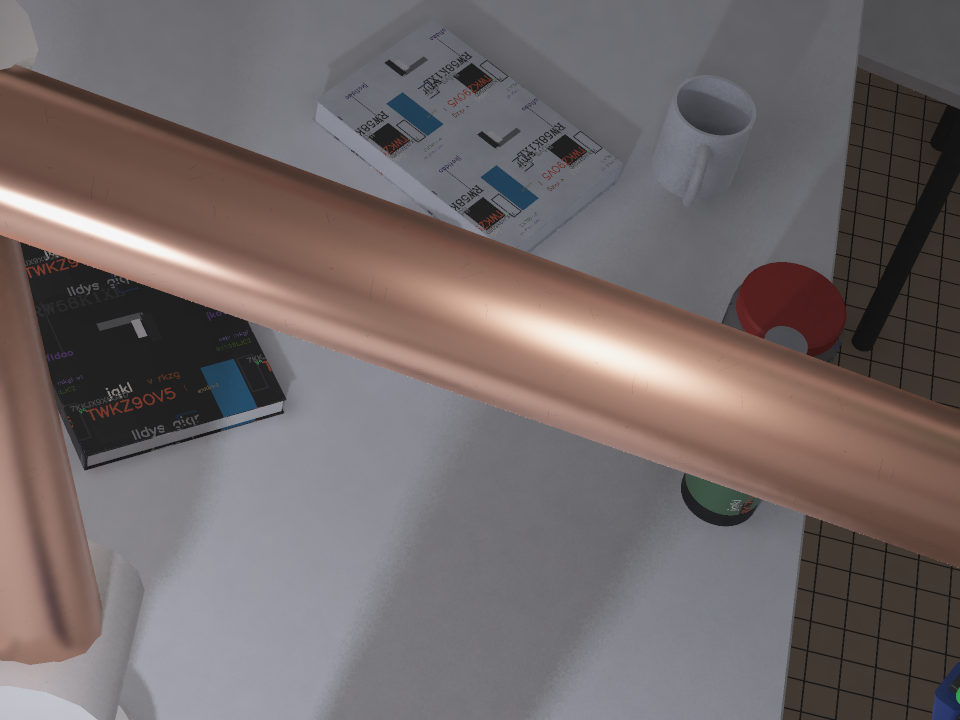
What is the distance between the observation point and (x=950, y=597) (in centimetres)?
267.4

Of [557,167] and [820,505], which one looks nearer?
[820,505]

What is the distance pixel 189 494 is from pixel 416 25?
20.03 inches

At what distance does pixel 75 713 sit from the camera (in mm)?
1302

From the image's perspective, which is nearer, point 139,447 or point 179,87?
point 139,447

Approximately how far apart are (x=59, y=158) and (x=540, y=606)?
0.72 m

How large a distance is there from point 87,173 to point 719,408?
30.3 cm

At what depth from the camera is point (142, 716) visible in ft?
4.99

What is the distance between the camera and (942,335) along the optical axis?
9.544 ft

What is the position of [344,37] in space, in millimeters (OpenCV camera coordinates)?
(-112, -266, 1919)

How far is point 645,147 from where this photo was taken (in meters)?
1.90

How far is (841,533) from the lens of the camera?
270.2 cm

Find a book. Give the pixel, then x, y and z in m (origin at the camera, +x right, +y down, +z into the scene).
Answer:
(466, 140), at (-0.011, -0.174, 1.840)

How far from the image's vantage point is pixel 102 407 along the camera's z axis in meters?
1.64

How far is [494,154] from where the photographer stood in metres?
1.84

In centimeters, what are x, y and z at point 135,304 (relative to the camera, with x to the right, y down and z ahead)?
(-25.2, -4.1, 169.9)

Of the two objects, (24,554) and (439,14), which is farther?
(439,14)

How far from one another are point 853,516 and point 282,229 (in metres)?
0.30
